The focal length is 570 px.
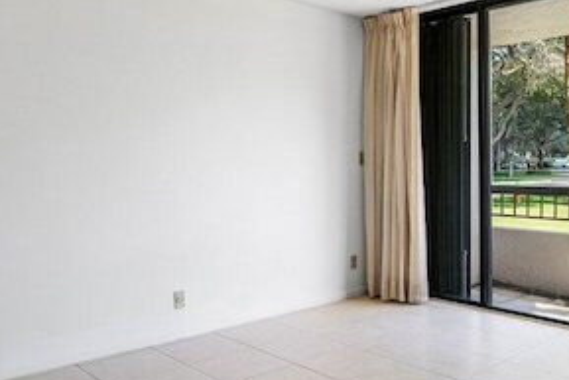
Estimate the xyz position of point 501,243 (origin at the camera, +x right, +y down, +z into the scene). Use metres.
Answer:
(1.98, 0.49, 4.88)

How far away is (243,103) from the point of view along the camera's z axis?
4.30m

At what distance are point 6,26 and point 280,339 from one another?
244cm

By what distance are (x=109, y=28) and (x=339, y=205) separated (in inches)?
87.9

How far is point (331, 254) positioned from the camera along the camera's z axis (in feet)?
16.0

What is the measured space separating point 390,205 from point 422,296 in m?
0.80

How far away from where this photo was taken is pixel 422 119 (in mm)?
4673

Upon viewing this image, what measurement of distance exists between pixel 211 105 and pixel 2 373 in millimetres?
2006

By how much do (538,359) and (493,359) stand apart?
10.5 inches

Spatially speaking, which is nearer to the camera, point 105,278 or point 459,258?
point 105,278

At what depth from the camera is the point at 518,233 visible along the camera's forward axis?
4.73m

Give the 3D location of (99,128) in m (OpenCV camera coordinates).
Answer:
(-1.07, -0.37, 3.72)

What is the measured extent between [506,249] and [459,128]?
1.25 metres

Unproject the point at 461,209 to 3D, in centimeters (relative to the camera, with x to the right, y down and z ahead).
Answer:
(147, 16, 448)

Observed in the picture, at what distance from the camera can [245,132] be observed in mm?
4325

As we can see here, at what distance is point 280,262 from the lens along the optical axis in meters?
4.55

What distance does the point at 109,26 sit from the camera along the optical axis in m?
3.74

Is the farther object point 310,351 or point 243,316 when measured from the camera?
point 243,316

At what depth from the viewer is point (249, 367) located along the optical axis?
340 centimetres

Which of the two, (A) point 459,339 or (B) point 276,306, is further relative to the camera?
(B) point 276,306

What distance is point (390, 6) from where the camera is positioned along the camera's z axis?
180 inches
